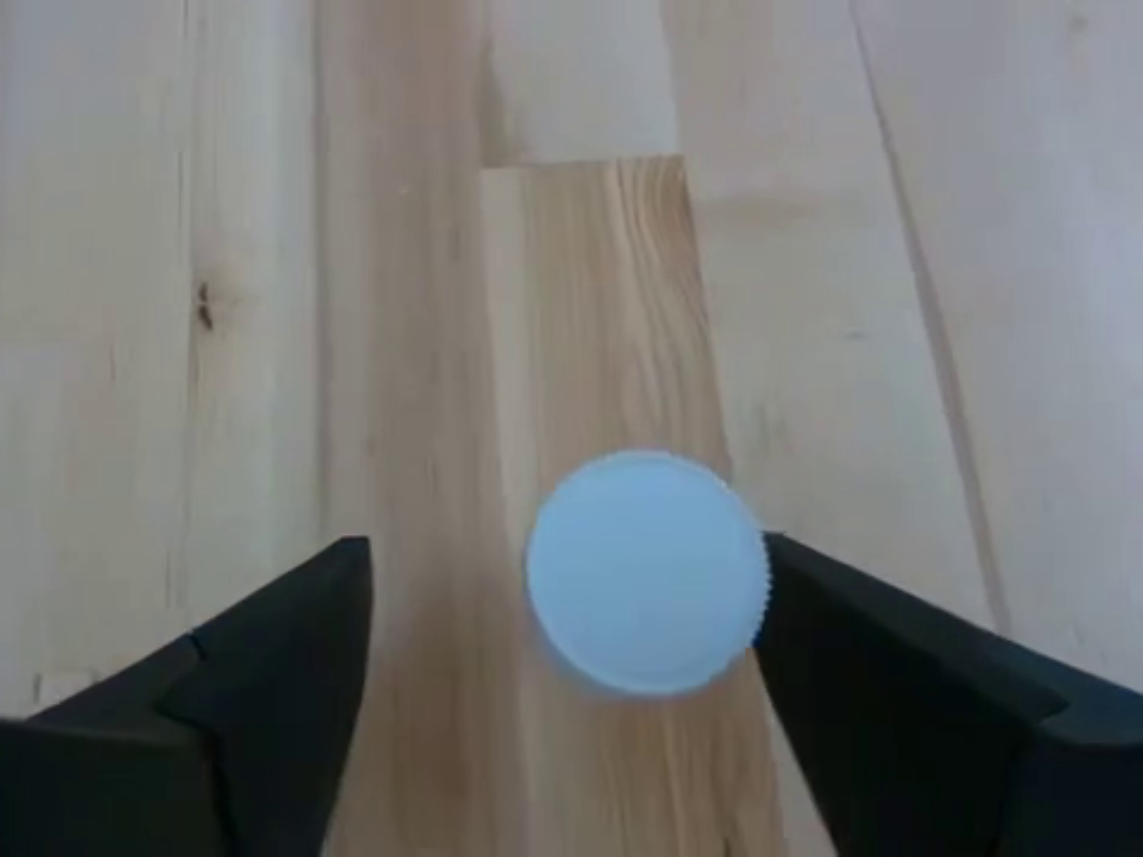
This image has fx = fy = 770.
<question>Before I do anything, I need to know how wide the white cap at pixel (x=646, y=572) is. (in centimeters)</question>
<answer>That'd be about 3 centimeters.</answer>
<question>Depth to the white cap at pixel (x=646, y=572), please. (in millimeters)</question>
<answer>81 millimeters or so.</answer>
